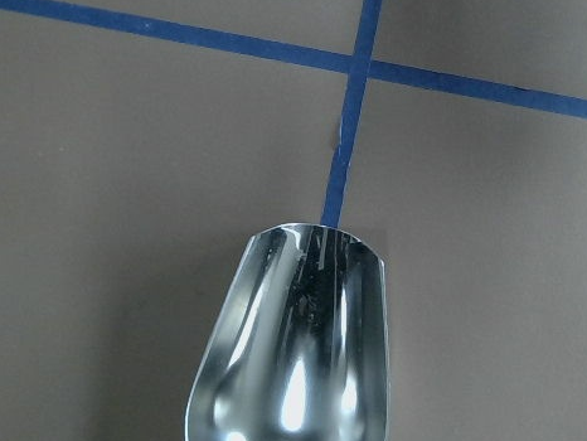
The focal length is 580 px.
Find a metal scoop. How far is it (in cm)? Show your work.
Location: (286, 415)
Edge pixels: (194, 384), (387, 384)
Size in the image = 387 - 194 = 193 px
Real size ≈ 9.8 cm
Distance = focal length × real size / size in the image = 580 × 9.8 / 193 = 29.5 cm
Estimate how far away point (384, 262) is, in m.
0.317
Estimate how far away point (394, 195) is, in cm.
31.8
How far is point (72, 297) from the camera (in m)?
0.318
